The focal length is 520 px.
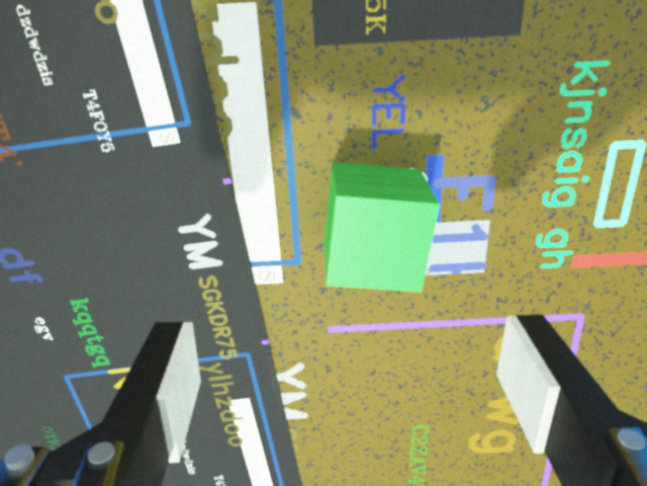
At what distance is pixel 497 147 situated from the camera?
194 millimetres

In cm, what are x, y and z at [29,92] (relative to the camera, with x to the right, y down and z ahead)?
(-10.1, -5.1, 18.0)

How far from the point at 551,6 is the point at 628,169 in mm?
70

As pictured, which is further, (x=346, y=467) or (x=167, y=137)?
(x=346, y=467)

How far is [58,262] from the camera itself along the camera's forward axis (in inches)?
8.29

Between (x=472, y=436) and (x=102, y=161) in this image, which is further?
(x=472, y=436)

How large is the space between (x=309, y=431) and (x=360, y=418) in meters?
0.026

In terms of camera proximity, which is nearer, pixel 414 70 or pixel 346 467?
pixel 414 70

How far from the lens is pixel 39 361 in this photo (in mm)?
233

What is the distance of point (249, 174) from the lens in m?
0.197

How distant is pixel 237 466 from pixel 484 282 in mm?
155

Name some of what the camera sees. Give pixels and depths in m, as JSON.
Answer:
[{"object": "block", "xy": [378, 227], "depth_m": 0.171}]

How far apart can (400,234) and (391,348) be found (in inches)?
3.20

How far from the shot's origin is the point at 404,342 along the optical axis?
235 mm

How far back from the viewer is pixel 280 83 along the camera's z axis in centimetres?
18.2

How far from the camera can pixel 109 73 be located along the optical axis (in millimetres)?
178

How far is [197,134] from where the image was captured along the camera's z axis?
0.616ft

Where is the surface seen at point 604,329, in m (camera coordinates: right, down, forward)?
(0.125, 0.039, 0.234)
